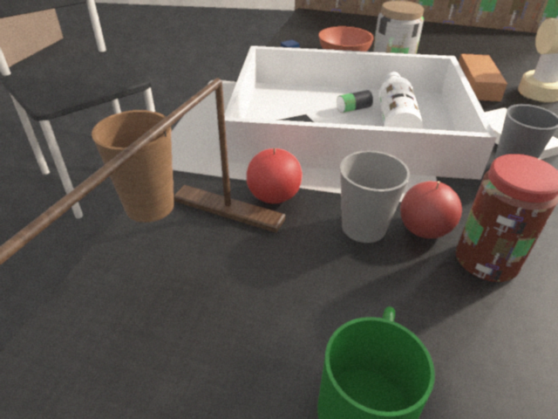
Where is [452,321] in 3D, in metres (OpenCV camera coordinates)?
(0.190, 0.123, 0.489)

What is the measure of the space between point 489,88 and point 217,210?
612mm

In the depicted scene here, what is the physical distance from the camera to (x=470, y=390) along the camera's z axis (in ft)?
1.408

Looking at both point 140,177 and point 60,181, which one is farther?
point 60,181

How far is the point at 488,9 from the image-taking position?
1.196 m

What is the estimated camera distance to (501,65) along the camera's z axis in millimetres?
1030

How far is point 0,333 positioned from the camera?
1.360m

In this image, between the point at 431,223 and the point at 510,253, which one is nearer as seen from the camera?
the point at 510,253

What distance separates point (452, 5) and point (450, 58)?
46.4cm

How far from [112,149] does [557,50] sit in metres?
0.828

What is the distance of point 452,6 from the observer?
47.88 inches

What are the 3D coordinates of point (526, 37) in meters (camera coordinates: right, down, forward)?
(0.647, -0.449, 1.168)

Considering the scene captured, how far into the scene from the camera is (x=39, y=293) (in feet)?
4.850

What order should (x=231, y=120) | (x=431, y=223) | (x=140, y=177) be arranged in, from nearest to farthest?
1. (x=140, y=177)
2. (x=431, y=223)
3. (x=231, y=120)

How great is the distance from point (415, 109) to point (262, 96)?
30.3cm

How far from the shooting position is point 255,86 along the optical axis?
0.917 metres

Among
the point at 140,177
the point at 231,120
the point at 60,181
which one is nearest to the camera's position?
the point at 140,177

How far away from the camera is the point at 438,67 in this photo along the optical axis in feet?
2.869

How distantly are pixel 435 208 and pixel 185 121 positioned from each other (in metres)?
0.476

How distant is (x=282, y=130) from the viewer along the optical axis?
2.190 feet

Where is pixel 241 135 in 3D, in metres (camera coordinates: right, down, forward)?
(-0.057, -0.112, 0.680)

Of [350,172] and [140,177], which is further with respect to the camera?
[350,172]

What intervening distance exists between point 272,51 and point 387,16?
0.232m
